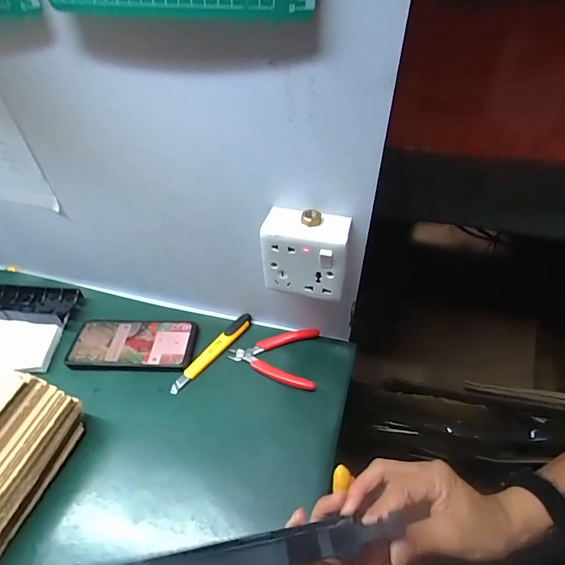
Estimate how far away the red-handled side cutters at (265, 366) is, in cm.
49.5
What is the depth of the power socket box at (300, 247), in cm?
39.5
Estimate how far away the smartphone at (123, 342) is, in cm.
51.4
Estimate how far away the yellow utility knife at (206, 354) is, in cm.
50.3
